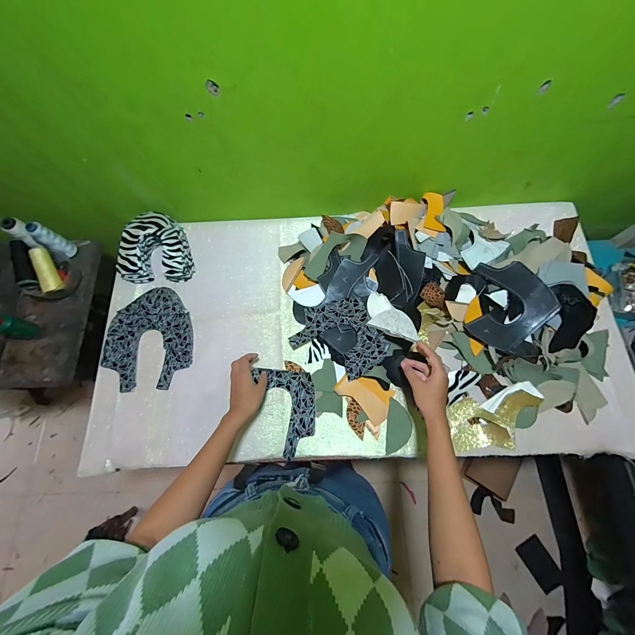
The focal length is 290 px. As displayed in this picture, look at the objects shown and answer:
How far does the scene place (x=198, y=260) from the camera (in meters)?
0.765

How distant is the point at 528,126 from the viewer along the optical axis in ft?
1.834

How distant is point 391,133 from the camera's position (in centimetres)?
56.6

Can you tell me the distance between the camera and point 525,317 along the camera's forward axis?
624mm

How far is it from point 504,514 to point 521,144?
1368mm

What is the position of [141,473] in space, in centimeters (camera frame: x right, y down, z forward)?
(-79.4, 70.3, 131.2)

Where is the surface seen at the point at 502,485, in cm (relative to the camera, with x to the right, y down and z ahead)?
(75.4, 68.2, 118.4)

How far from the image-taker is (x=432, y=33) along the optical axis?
1.384 feet

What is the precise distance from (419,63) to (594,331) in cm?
67.1

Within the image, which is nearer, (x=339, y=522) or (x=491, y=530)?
(x=339, y=522)

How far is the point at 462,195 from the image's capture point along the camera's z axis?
736 millimetres

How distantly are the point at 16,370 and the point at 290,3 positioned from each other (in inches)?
35.53

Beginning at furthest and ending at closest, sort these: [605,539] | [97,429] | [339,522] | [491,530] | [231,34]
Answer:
[491,530] > [605,539] > [97,429] > [231,34] > [339,522]

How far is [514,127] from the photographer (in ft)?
1.836

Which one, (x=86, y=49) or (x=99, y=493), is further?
(x=99, y=493)

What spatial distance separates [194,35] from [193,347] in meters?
0.558

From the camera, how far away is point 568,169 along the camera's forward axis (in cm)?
66.3

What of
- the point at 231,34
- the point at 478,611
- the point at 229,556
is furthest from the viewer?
the point at 231,34

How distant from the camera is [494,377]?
0.653 metres

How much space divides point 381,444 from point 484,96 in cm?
67.7

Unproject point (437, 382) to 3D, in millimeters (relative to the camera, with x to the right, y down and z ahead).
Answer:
(215, 117, 525)

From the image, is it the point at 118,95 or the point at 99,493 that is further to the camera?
the point at 99,493

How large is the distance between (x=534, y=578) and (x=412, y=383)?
126.9 centimetres
